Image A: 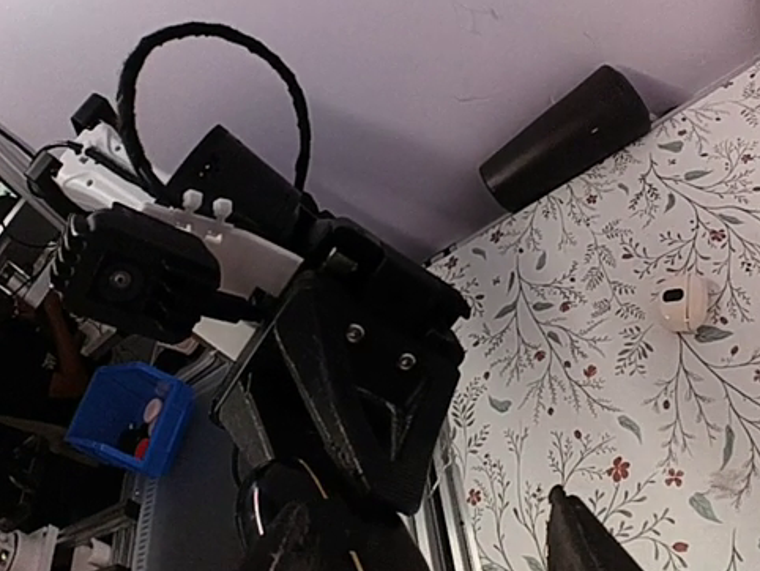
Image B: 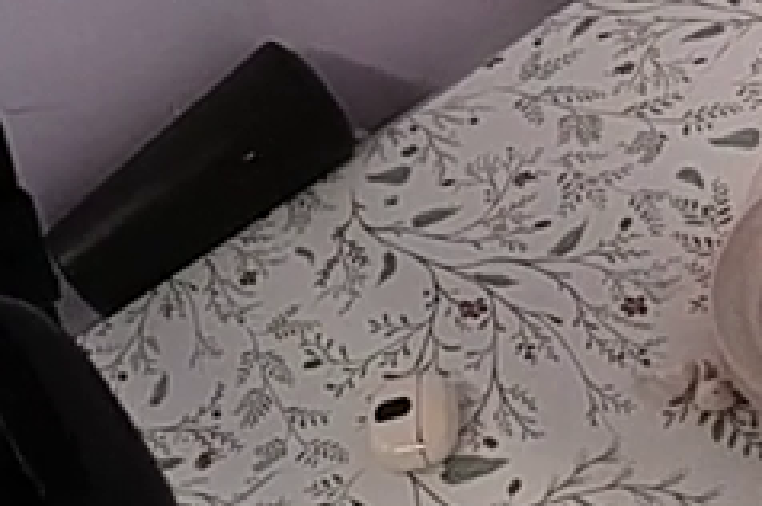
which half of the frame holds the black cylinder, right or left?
left
